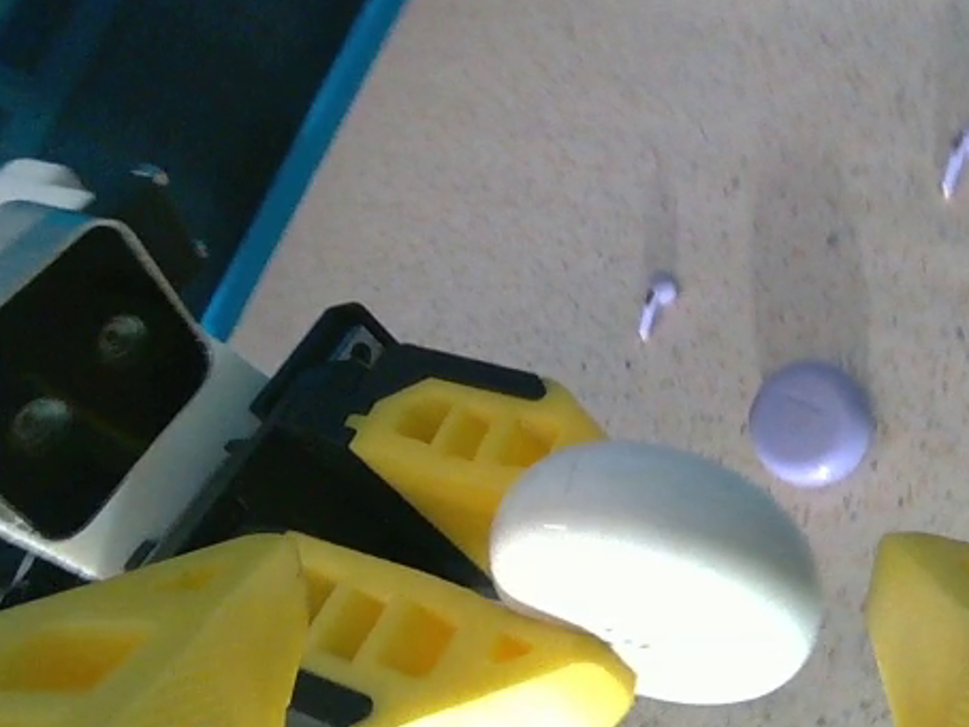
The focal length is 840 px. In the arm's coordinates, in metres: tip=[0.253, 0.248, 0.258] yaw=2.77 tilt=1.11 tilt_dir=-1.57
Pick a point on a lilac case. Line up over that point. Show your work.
Lilac case: at (809, 423)
Going straight down, the gripper lands at: (676, 598)
Offset right in the image ≈ -0.056 m, after correcting for the viewing angle (in raw pixels, the point is right of the landing spot)
Offset up in the image ≈ 0.095 m
Image right, in the arm's axes = (cos(yaw), sin(yaw)) = (cos(2.77), sin(2.77)) = (-0.932, 0.363)
Image up, in the arm's axes = (-sin(yaw), cos(yaw)) = (-0.363, -0.932)
Move = offset right × image right + offset up × image up = -0.056 × (-0.932, 0.363) + 0.095 × (-0.363, -0.932) = (0.018, -0.109) m
Goal = tip + move = (0.253, 0.248) + (0.018, -0.109) = (0.271, 0.139) m
Length of the move = √(0.018² + (-0.109)²) = 0.110 m
Lined up already (within 0.02 m)? 0.110 ≥ 0.02, so no
